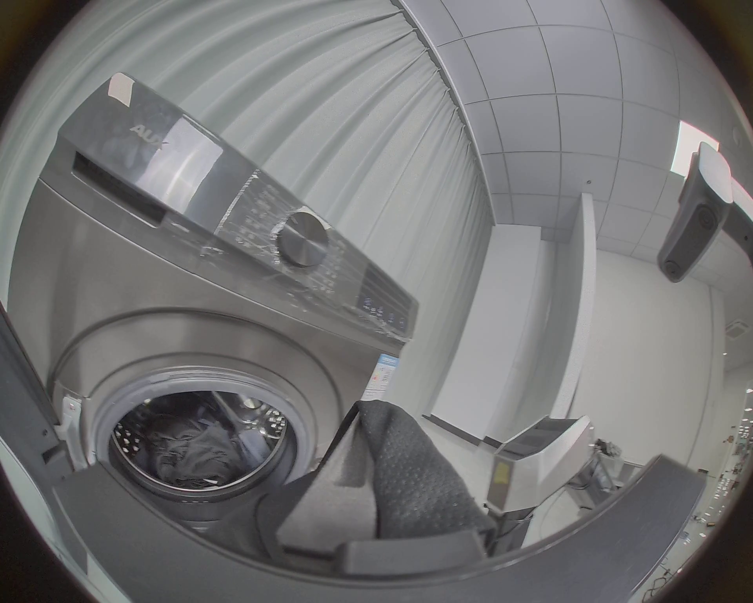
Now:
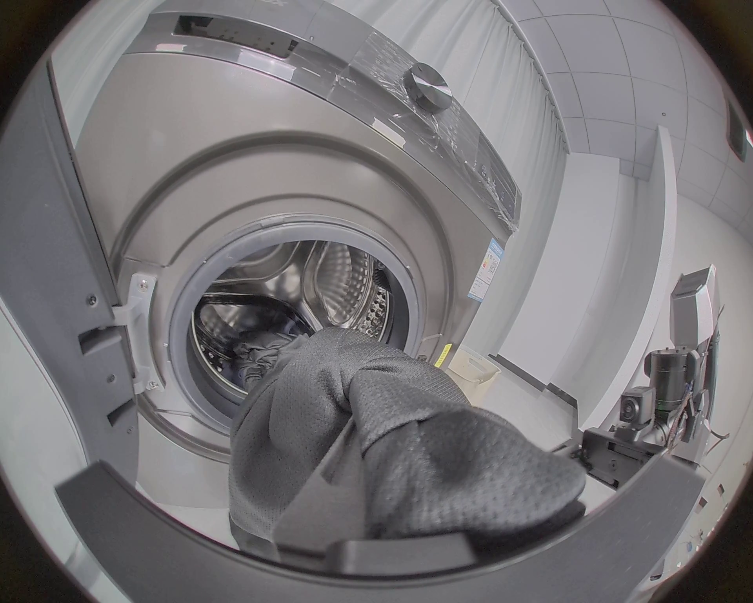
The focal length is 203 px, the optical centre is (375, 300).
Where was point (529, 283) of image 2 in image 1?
[456, 346]
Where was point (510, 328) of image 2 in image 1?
[441, 389]
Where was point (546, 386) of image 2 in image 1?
[482, 440]
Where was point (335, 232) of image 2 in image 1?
[213, 383]
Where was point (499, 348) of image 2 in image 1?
[431, 408]
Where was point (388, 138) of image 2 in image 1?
[256, 302]
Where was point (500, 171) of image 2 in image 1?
[391, 293]
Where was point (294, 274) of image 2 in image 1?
hidden
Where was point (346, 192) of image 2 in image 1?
[222, 349]
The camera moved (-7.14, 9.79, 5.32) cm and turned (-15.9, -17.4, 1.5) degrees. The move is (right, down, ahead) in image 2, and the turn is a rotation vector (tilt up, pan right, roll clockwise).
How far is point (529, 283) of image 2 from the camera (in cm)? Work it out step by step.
Same point in image 1: (456, 346)
Lens distortion: too large to triangulate
Depth ≈ 195.4 cm
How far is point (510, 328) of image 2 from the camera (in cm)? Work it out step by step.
Same point in image 1: (441, 389)
Lens distortion: too large to triangulate
Depth ≈ 209.7 cm
